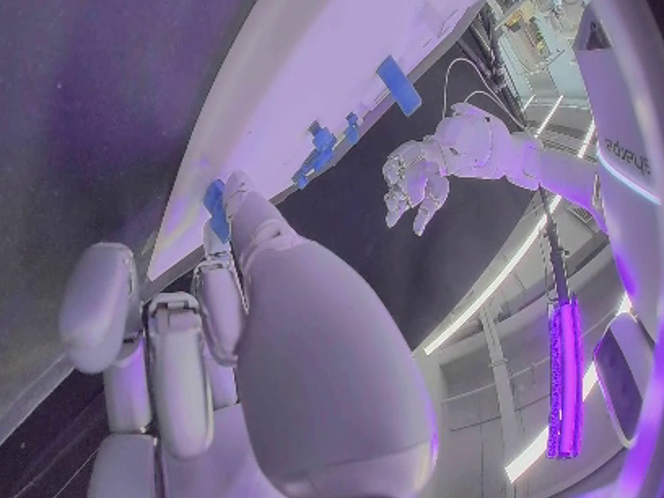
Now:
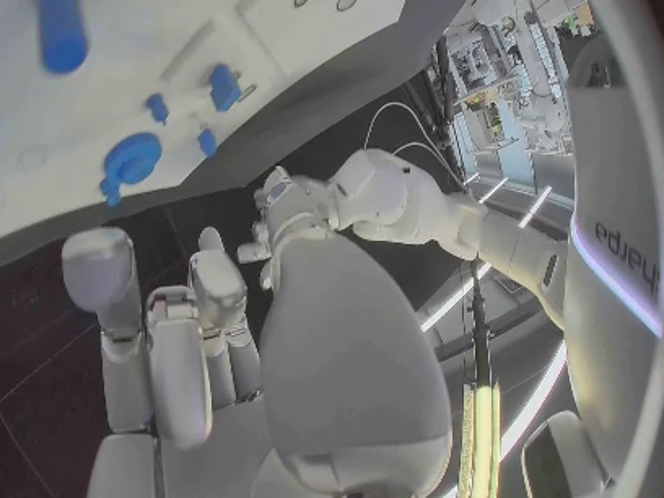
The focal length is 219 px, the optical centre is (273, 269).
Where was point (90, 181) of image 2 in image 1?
[289, 173]
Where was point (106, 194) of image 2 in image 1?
[298, 182]
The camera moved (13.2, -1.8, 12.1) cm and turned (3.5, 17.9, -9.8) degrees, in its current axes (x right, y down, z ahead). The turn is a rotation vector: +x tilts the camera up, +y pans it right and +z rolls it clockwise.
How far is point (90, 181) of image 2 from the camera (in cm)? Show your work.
In image 1: (289, 173)
Lens distortion: too large to triangulate
Estimated depth: about 16.7 cm
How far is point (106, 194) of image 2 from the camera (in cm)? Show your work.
In image 1: (298, 182)
Lens distortion: too large to triangulate
Estimated depth: about 18.7 cm
